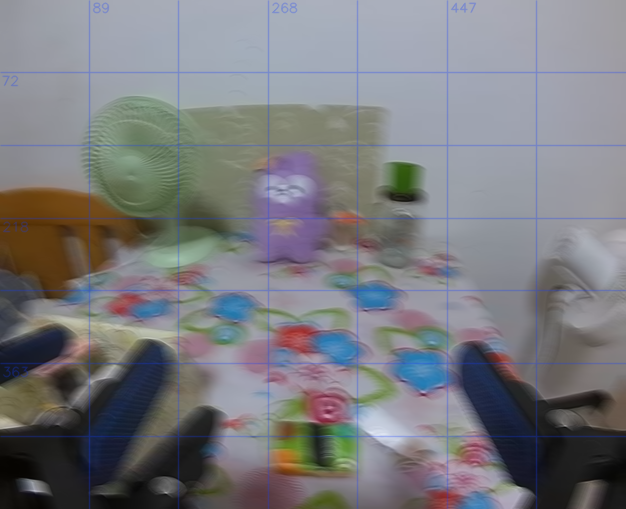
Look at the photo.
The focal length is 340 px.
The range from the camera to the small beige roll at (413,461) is 253 mm.
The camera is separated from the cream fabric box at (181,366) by 291 mm.
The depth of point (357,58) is 601 mm.
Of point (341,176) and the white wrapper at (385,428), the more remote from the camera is point (341,176).
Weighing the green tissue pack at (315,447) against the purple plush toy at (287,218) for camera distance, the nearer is the green tissue pack.
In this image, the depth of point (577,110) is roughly 572 mm.
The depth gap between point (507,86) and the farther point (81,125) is 107 mm.
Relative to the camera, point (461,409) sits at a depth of 328 mm.
